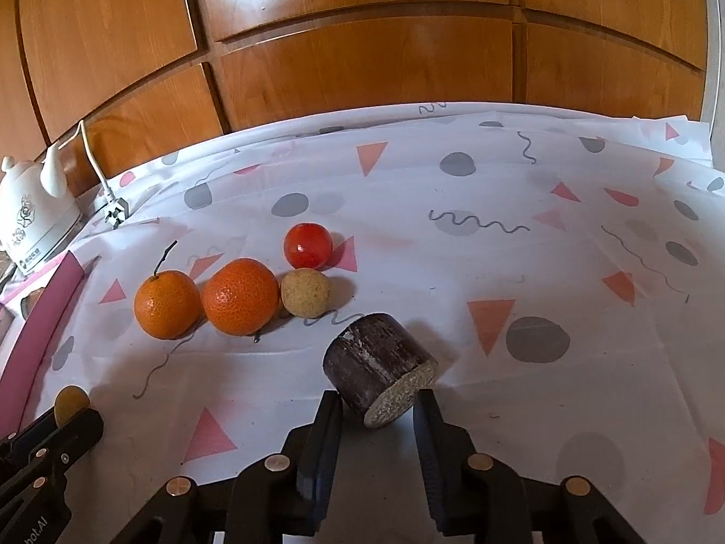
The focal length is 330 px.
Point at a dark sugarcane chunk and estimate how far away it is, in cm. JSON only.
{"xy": [379, 369], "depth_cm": 10.6}
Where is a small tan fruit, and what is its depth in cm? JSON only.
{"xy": [306, 293], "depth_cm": 15.0}
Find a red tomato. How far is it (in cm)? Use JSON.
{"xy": [308, 246], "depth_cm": 17.7}
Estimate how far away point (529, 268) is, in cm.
16.9
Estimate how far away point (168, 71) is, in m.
0.28
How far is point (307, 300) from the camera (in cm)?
15.1
